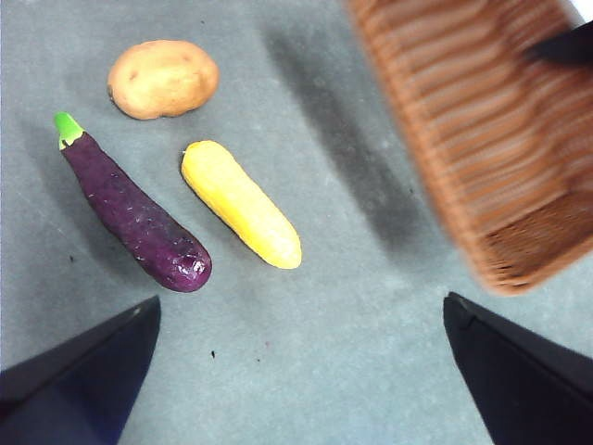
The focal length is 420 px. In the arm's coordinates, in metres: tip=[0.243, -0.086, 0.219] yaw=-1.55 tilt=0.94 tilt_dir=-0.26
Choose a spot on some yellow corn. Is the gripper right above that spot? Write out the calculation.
Yellow corn: pixel (242, 205)
Spot straight below the gripper: (203, 401)
Gap right in the picture ≈ 0.008 m
Gap up in the picture ≈ 0.142 m
Picture right, in the arm's axes = (cos(yaw), sin(yaw)) = (cos(-1.55), sin(-1.55)) = (0.021, -1.000)
Picture up, in the arm's axes = (-sin(yaw), cos(yaw)) = (1.000, 0.021)
Move = gap right * picture right + gap up * picture up = 0.008 * (0.021, -1.000) + 0.142 * (1.000, 0.021) = (0.142, -0.005) m
New position = tip + move = (0.243, -0.086) + (0.142, -0.005) = (0.385, -0.091) m
Distance to move = sqrt(0.142^2 + (-0.005)^2) = 0.142 m
Lined up (within 0.02 m)? 0.142 >= 0.02, so no
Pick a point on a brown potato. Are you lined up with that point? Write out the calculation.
Brown potato: pixel (164, 78)
Spot straight below the gripper: (203, 401)
Gap right in the picture ≈ -0.068 m
Gap up in the picture ≈ 0.238 m
Picture right, in the arm's axes = (cos(yaw), sin(yaw)) = (cos(-1.55), sin(-1.55)) = (0.021, -1.000)
Picture up, in the arm's axes = (-sin(yaw), cos(yaw)) = (1.000, 0.021)
Move = gap right * picture right + gap up * picture up = -0.068 * (0.021, -1.000) + 0.238 * (1.000, 0.021) = (0.237, 0.073) m
New position = tip + move = (0.243, -0.086) + (0.237, 0.073) = (0.480, -0.013) m
Distance to move = sqrt(0.237^2 + 0.073^2) = 0.248 m
Lined up (within 0.02 m)? 0.248 >= 0.02, so no
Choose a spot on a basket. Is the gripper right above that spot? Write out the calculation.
Basket: pixel (482, 130)
Spot straight below the gripper: (203, 401)
Gap right in the picture ≈ 0.209 m
Gap up in the picture ≈ 0.224 m
Picture right, in the arm's axes = (cos(yaw), sin(yaw)) = (cos(-1.55), sin(-1.55)) = (0.021, -1.000)
Picture up, in the arm's axes = (-sin(yaw), cos(yaw)) = (1.000, 0.021)
Move = gap right * picture right + gap up * picture up = 0.209 * (0.021, -1.000) + 0.224 * (1.000, 0.021) = (0.228, -0.204) m
New position = tip + move = (0.243, -0.086) + (0.228, -0.204) = (0.471, -0.290) m
Distance to move = sqrt(0.228^2 + (-0.204)^2) = 0.306 m
Lined up (within 0.02 m)? 0.306 >= 0.02, so no
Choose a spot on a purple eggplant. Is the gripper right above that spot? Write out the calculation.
Purple eggplant: pixel (134, 213)
Spot straight below the gripper: (203, 401)
Gap right in the picture ≈ -0.069 m
Gap up in the picture ≈ 0.118 m
Picture right, in the arm's axes = (cos(yaw), sin(yaw)) = (cos(-1.55), sin(-1.55)) = (0.021, -1.000)
Picture up, in the arm's axes = (-sin(yaw), cos(yaw)) = (1.000, 0.021)
Move = gap right * picture right + gap up * picture up = -0.069 * (0.021, -1.000) + 0.118 * (1.000, 0.021) = (0.117, 0.071) m
New position = tip + move = (0.243, -0.086) + (0.117, 0.071) = (0.360, -0.015) m
Distance to move = sqrt(0.117^2 + 0.071^2) = 0.137 m
Lined up (within 0.02 m)? 0.137 >= 0.02, so no
